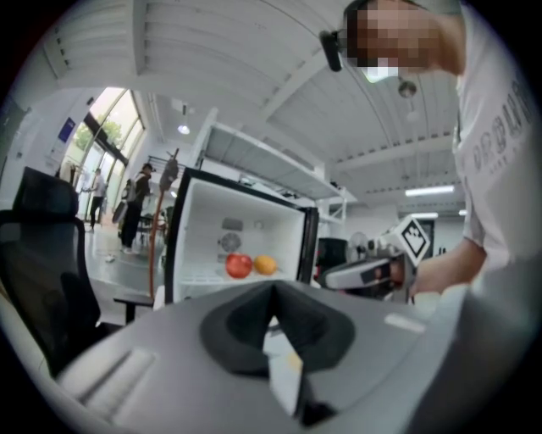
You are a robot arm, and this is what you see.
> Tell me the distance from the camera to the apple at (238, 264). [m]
Somewhere near 0.32 metres.
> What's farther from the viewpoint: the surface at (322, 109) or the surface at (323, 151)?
It's the surface at (323, 151).
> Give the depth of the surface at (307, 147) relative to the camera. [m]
About 2.04 metres.
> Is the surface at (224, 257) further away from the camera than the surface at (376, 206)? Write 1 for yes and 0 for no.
0
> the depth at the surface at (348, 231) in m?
It's roughly 4.73 metres from the lens.
